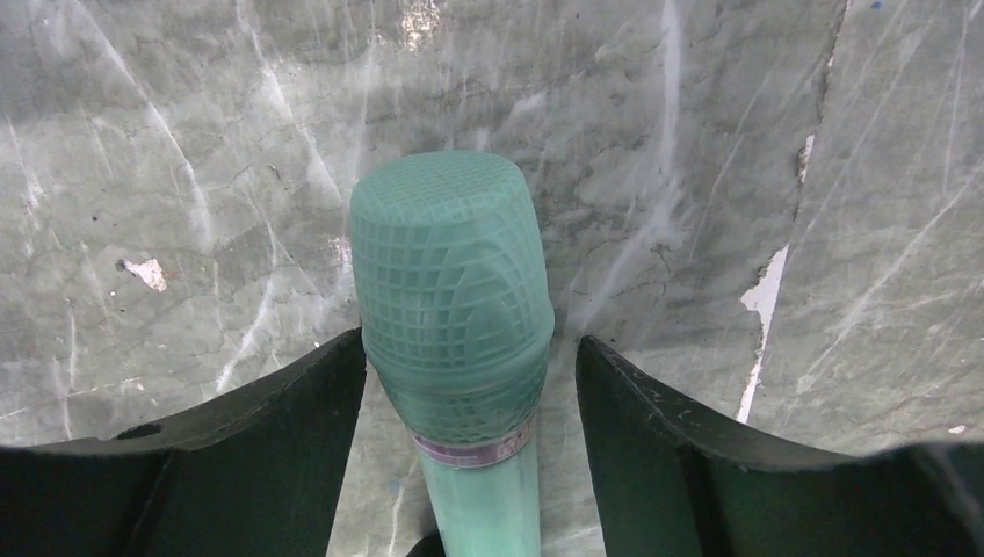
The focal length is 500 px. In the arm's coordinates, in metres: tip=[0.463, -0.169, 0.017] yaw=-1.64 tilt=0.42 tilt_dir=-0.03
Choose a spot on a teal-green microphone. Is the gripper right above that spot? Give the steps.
Teal-green microphone: pixel (456, 310)
Going straight down, the gripper lands at: (470, 340)
Gap right in the image ≈ 0.000 m
Gap up in the image ≈ 0.034 m
Image right, in the arm's axes = (cos(yaw), sin(yaw)) = (cos(-1.64), sin(-1.64)) = (-0.069, -0.998)
Image up, in the arm's axes = (-sin(yaw), cos(yaw)) = (0.998, -0.069)
Move = gap right · image right + gap up · image up = 0.000 · (-0.069, -0.998) + 0.034 · (0.998, -0.069) = (0.034, -0.002) m
Target = tip + move = (0.463, -0.169) + (0.034, -0.002) = (0.497, -0.171) m
Length of the move = √(0.034² + (-0.002)²) = 0.034 m
Lined up (within 0.02 m)? 0.034 ≥ 0.02, so no
